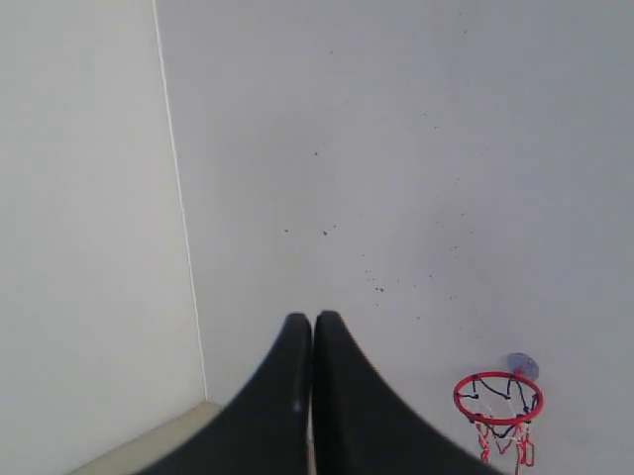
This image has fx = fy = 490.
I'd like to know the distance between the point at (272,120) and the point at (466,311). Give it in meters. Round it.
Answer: About 0.47 meters.
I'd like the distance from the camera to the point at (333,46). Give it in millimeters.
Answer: 783 millimeters from the camera.
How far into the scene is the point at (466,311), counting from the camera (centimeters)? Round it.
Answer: The depth is 70 centimeters.
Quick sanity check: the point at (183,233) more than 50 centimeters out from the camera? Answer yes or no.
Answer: yes
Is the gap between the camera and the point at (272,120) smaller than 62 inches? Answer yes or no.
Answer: yes
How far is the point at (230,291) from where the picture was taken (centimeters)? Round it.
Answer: The depth is 106 centimeters.
